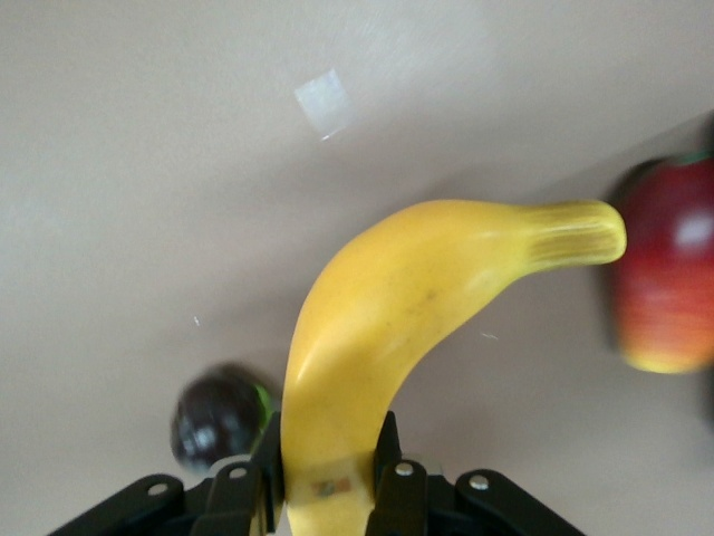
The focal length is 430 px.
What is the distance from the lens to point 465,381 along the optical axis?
0.298 meters

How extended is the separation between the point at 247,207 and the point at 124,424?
0.203m

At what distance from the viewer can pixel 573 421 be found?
30.7 cm

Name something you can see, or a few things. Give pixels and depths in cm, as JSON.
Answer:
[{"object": "banana", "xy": [379, 302], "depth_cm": 11.4}, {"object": "dark eggplant", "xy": [218, 427], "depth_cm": 25.9}]

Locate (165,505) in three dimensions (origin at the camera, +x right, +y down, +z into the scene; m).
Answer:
(-0.047, 0.056, 0.104)

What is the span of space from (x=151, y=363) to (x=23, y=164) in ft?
0.481

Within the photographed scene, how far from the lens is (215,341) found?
29.4 cm

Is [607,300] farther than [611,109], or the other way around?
[607,300]

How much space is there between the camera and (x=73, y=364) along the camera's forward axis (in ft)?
1.006

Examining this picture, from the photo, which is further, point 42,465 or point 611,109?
point 42,465

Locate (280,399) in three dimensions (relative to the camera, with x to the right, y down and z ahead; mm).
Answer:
(-58, 91, 311)

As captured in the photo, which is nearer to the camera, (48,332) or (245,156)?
(245,156)

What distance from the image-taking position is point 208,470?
27.0 cm

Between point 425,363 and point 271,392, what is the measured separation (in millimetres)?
111

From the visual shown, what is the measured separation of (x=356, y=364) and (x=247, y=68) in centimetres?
18.4

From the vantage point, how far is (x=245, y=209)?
0.848 ft

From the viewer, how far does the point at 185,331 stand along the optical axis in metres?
0.292

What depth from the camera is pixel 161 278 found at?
0.912 feet
